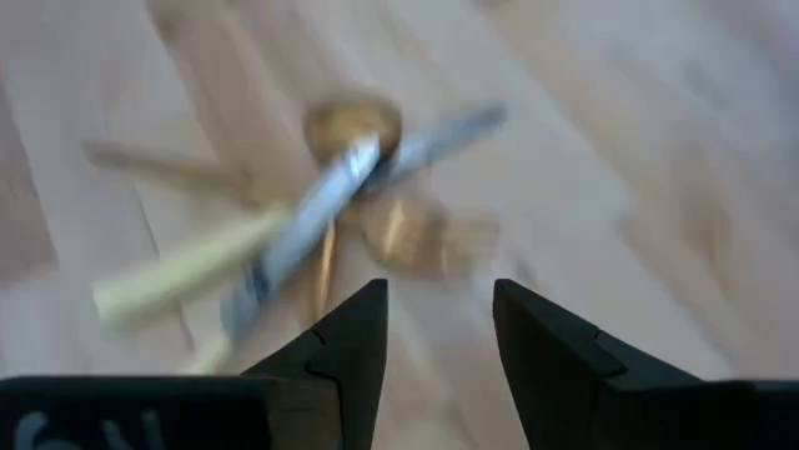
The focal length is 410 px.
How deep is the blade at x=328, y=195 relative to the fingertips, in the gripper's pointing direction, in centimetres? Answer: approximately 7.9 centimetres
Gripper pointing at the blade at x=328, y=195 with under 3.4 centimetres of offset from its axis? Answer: no
